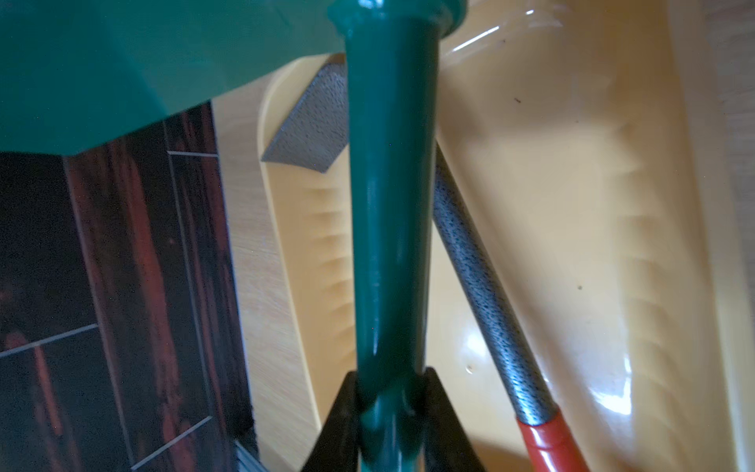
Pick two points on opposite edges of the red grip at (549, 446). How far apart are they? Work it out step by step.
True size ~ 2.3 cm
Opposite edges: (528, 454), (573, 439)
Apparent size = sqrt((573 - 528)**2 + (454 - 439)**2) = 47 px
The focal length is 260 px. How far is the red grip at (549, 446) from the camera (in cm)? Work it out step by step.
Distance from the camera = focal length * true size / apparent size = 260 * 2.3 / 47 = 12.7 cm
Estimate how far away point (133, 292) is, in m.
0.40
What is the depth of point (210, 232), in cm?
47.8
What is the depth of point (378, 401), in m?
0.07
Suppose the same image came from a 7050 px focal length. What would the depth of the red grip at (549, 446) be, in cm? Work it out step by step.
Distance from the camera = focal length * true size / apparent size = 7050 * 2.3 / 47 = 345.0 cm
